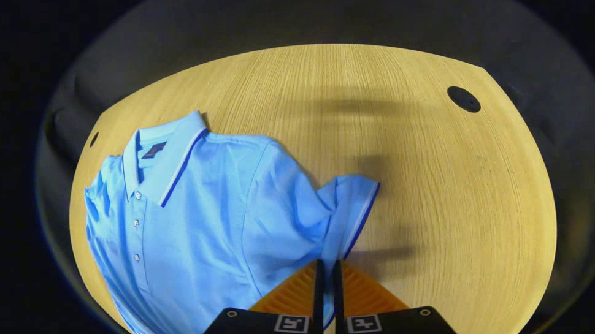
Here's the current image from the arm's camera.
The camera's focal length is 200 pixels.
Q: The wooden table at <453, 200> closer than pixel <420, 45>?
A: yes
Q: Depth to the light blue polo shirt at <195, 223>, please. (in centimeters) Roughly is fine.
A: around 16 centimetres
Q: Between pixel <260, 101> and pixel <431, 300>, what's closest to the camera?
A: pixel <431, 300>
Q: what is distance of pixel <488, 221> to the camera
(in centimeters) Roughly is fine.
A: around 11 centimetres
Q: How distant is the light blue polo shirt at <195, 223> from pixel <255, 119>, in centimeters? Roughly is fine.
A: around 13 centimetres
